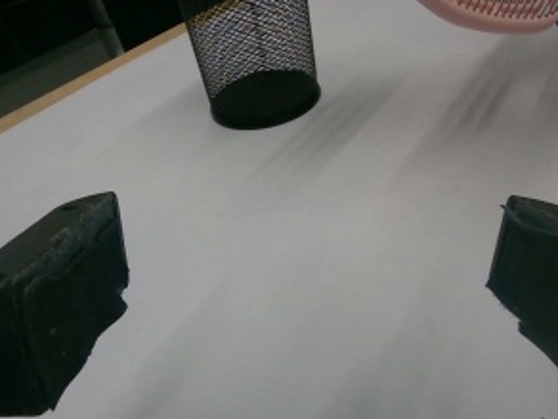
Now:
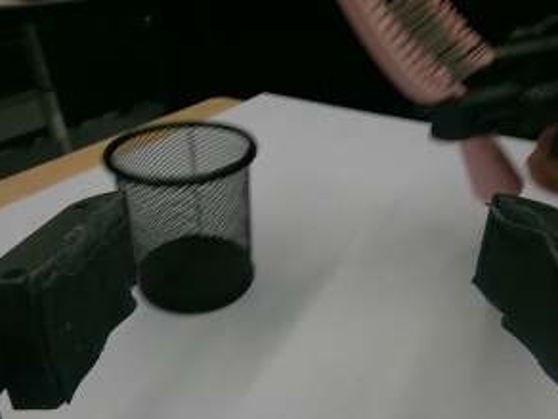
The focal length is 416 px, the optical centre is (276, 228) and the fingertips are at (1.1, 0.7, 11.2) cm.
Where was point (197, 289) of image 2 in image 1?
[264, 105]
